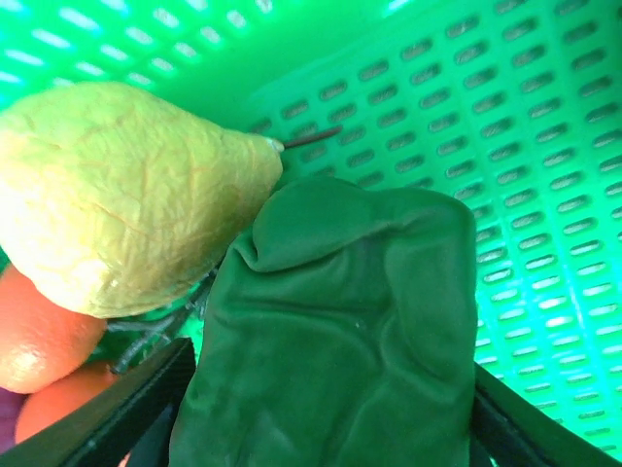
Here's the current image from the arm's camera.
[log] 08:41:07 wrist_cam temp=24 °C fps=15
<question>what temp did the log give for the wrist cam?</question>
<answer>24 °C</answer>
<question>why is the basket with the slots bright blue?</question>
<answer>it isn't blue, the slotted basket is bright green.</answer>
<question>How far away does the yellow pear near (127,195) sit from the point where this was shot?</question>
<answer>About 7.7 cm from the camera.</answer>
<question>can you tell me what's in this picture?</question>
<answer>a yellowish pear and some red-orange tomatoes sit in a bright green slotted basket, with a dark green, rubbery-looking piece in front of them.</answer>
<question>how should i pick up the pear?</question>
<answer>grip it gently around its wide body and don't pull on the thin stem.</answer>
